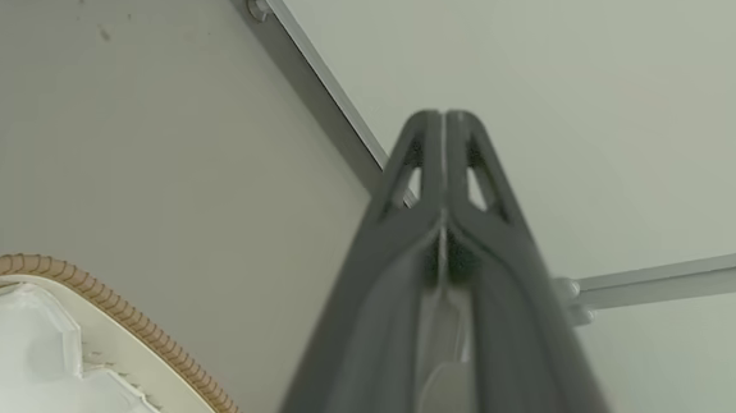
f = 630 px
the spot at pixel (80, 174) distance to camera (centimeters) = 55.9
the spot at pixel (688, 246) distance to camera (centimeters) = 80.9
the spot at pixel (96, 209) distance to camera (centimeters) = 56.9
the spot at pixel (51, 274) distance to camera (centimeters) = 37.8
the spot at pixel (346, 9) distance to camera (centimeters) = 68.8
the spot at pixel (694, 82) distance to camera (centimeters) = 63.7
